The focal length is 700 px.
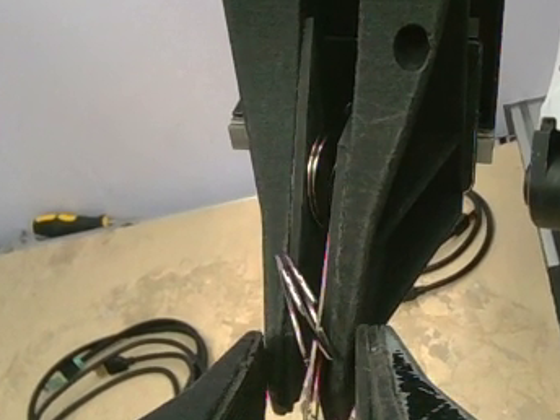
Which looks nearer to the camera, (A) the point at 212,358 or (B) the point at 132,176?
(A) the point at 212,358

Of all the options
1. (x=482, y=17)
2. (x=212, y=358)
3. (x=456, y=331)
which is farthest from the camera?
(x=212, y=358)

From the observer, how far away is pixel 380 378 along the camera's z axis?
0.373 feet

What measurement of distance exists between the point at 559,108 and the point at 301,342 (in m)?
0.368

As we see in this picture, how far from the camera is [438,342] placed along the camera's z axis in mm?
556

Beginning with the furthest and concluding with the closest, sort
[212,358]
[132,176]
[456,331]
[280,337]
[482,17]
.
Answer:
[132,176]
[212,358]
[456,331]
[482,17]
[280,337]

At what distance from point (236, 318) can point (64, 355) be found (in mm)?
188

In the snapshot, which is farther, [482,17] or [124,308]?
[124,308]

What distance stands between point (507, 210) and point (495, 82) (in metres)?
0.497

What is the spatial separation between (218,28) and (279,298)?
2.157ft

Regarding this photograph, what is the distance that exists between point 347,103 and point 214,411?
3.34 inches

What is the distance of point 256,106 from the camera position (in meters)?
0.155

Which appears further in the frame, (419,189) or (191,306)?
(191,306)

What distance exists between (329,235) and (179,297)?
59.8 cm

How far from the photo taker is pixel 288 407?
0.151 metres

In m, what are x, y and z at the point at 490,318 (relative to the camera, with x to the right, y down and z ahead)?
(0.173, 0.088, 0.555)

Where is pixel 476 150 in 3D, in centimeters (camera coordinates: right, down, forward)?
(5.3, -1.6, 18.3)

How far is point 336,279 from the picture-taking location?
148 millimetres

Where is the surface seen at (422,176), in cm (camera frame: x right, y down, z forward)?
(3.5, -0.8, 16.7)

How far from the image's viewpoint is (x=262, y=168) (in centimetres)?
15.5

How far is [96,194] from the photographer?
3.098 feet

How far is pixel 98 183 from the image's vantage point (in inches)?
36.62

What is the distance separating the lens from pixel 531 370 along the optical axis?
0.503m
